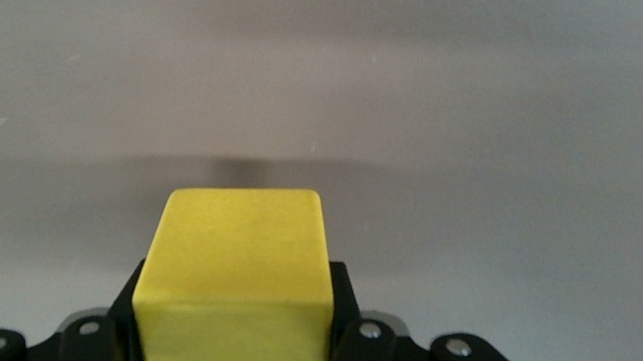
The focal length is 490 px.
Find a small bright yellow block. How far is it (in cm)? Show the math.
Position in the image: (234, 291)
Opposite edges: (134, 299), (332, 299)
Size in pixels = 332 − 134 = 198 px
Physical size ≈ 4.7 cm
Depth = focal length × physical size / size in pixels = 490 × 4.7 / 198 = 11.6 cm
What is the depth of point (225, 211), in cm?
14.4
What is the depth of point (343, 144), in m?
0.192
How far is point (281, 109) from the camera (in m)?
0.185
